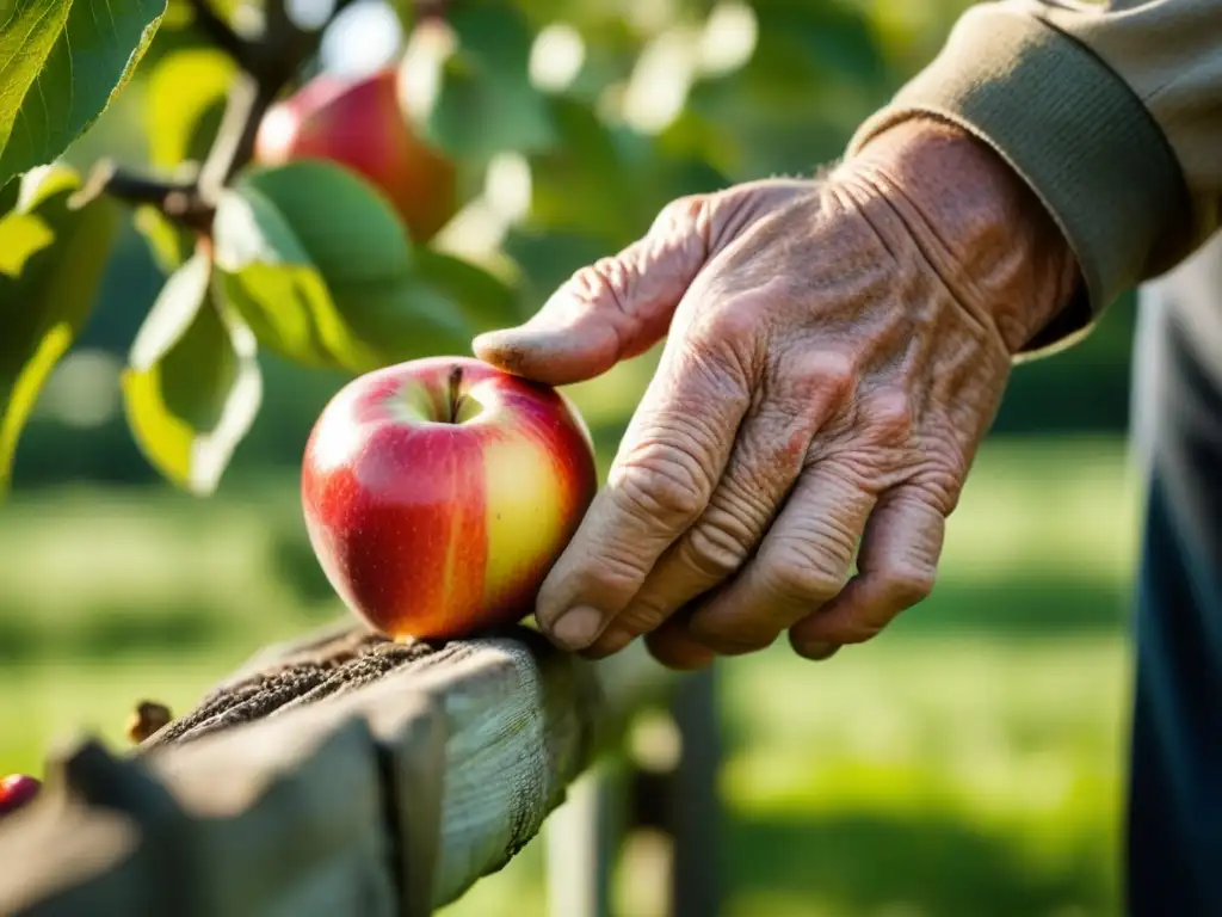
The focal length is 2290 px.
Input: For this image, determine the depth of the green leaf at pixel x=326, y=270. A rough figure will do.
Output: ~61 centimetres
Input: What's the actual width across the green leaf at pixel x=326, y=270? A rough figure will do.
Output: ~5 centimetres
